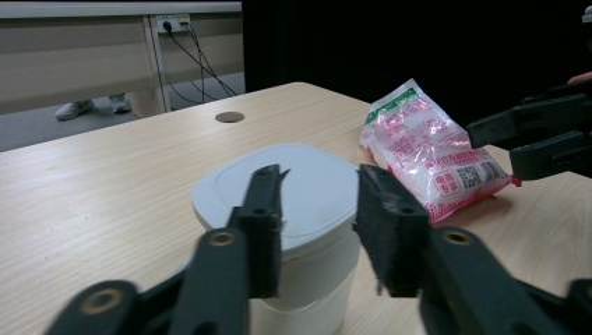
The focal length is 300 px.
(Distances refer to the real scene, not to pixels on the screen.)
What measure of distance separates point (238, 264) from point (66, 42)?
5.454ft

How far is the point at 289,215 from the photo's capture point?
0.137 metres

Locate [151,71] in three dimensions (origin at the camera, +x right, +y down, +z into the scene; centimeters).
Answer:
(-74.8, -49.6, 155.8)

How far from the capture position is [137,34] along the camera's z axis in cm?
144.1

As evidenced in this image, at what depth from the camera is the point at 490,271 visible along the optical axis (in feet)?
0.191

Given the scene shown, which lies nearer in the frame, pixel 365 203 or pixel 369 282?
pixel 365 203

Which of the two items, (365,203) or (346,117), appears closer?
(365,203)

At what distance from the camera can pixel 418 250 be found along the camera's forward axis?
0.249 feet

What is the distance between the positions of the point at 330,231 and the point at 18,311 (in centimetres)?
23.1

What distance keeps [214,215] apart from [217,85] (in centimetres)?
188.3

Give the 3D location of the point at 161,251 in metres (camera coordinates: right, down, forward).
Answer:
(-0.116, 0.072, 0.259)

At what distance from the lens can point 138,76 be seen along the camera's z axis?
5.008ft

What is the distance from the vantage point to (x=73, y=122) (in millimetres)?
1957

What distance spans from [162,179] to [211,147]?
3.57 inches

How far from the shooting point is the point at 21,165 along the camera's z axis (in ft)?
1.177

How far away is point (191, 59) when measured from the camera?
65.21 inches

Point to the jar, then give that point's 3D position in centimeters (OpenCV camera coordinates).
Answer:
[293,210], at (-0.1, 1.9, 14.0)
